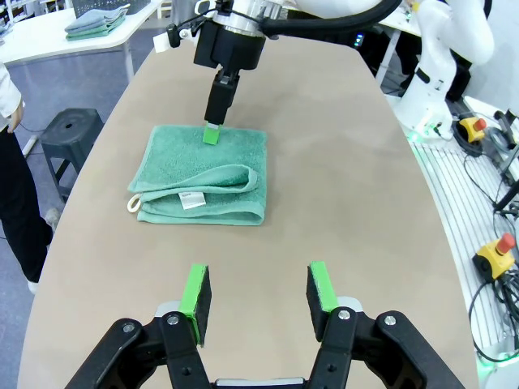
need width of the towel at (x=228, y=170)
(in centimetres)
19.2
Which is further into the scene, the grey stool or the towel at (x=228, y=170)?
grey stool
